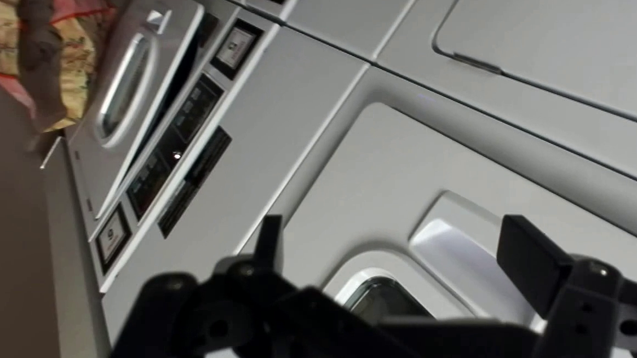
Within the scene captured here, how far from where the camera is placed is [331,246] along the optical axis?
0.500m

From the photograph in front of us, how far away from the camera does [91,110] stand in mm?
1294

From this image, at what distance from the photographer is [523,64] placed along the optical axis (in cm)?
43.8

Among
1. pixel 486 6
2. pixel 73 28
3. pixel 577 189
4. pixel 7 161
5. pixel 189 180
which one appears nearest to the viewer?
pixel 577 189

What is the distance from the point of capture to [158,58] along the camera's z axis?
989 mm

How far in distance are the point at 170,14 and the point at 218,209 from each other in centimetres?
60.8

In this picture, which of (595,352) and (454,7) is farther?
(454,7)

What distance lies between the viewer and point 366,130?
52.3cm

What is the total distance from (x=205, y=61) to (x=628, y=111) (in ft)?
2.617

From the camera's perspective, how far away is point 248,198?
63.2 centimetres

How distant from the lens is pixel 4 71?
132.3 cm

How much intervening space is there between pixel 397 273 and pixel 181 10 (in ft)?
2.793

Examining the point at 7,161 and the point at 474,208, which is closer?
the point at 474,208

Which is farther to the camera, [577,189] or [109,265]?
[109,265]

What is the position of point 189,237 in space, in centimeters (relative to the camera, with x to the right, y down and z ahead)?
(-22.7, 10.3, 70.2)

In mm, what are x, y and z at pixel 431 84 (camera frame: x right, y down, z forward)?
(142, -119, 506)

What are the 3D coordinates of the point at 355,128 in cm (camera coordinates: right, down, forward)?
(4.9, -6.7, 53.6)

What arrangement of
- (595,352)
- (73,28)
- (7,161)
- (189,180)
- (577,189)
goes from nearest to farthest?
(595,352)
(577,189)
(189,180)
(73,28)
(7,161)

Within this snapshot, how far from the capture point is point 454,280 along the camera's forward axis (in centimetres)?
38.6

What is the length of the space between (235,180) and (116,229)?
1.341 ft

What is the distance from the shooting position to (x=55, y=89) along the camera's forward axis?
1323 mm

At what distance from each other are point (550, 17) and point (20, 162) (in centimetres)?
188.7

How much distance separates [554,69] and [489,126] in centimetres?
8.2
